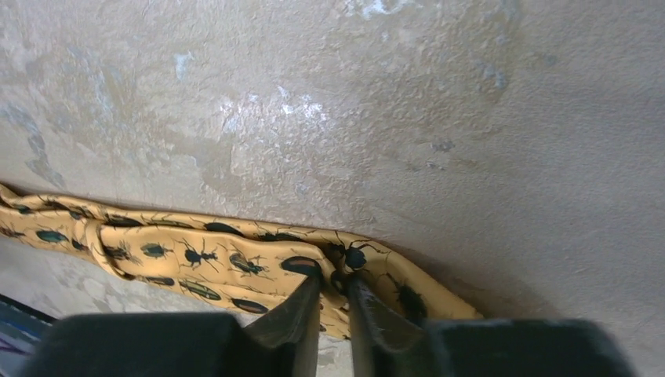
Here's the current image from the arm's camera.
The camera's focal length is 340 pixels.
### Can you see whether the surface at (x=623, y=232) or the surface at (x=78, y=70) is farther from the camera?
surface at (x=78, y=70)

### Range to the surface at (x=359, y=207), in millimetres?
131

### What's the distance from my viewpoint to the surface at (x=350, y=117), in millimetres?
111

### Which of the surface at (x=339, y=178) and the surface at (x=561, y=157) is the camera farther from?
surface at (x=339, y=178)

